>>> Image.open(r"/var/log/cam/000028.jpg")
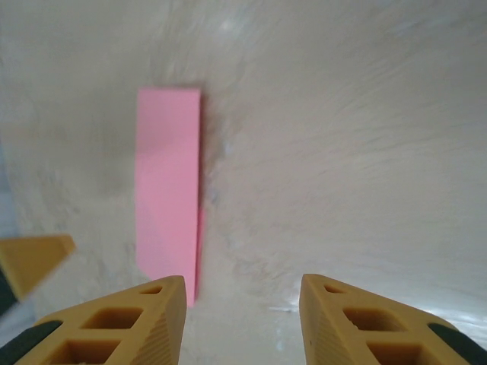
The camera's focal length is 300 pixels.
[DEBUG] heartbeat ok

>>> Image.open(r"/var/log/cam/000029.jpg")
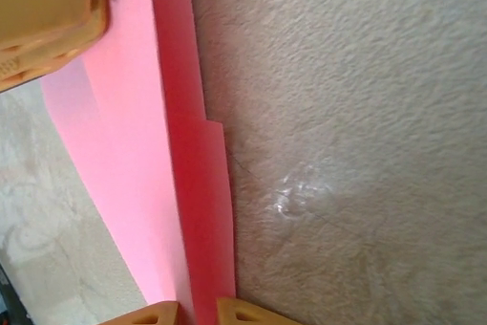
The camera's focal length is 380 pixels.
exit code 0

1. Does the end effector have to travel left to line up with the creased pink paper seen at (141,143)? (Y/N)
Y
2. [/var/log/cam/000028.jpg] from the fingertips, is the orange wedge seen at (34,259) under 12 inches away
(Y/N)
Y
